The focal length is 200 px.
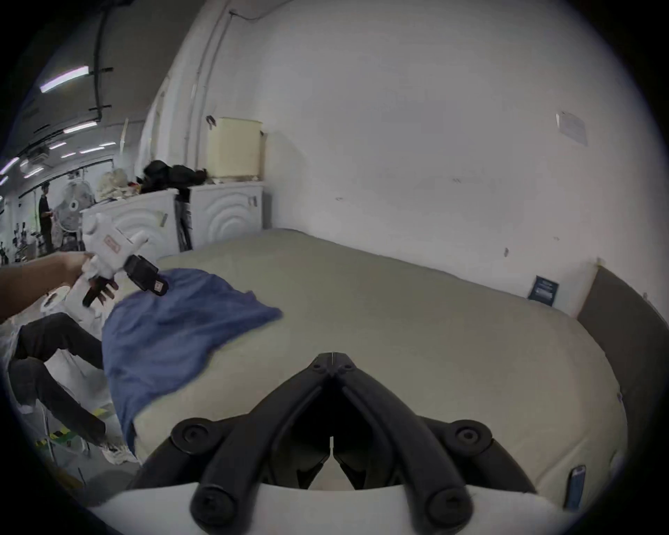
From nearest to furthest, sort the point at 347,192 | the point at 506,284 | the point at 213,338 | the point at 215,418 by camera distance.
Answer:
the point at 215,418 < the point at 213,338 < the point at 506,284 < the point at 347,192

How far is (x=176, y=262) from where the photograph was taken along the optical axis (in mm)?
719

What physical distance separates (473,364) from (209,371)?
22.83 inches

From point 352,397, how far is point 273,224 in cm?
164.2

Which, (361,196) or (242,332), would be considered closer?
(242,332)

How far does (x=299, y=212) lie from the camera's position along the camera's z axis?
1.38 metres

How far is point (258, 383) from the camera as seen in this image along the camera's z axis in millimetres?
307

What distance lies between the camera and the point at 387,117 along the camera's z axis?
85.6 centimetres

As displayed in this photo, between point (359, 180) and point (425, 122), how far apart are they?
501 mm

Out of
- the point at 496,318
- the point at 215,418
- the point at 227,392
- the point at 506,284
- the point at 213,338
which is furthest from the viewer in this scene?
the point at 506,284

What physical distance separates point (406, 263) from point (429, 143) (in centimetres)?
64.5

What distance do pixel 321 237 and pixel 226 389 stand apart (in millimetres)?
1138

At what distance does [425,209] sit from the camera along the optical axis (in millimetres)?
919

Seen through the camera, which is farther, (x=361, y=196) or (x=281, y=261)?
(x=361, y=196)

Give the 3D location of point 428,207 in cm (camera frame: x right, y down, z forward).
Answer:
(47.6, -30.8, 91.2)

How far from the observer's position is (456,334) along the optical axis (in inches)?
18.46

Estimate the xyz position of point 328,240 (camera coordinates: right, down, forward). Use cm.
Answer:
(-4.3, -17.2, 124.4)

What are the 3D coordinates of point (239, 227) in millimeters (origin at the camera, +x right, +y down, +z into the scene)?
(-663, -280, 1267)

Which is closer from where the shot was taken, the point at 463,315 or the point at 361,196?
the point at 463,315

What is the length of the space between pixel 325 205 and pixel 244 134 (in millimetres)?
845

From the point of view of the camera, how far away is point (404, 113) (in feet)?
2.64

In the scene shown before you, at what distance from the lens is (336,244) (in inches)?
45.52

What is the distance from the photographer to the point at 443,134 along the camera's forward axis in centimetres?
74.4
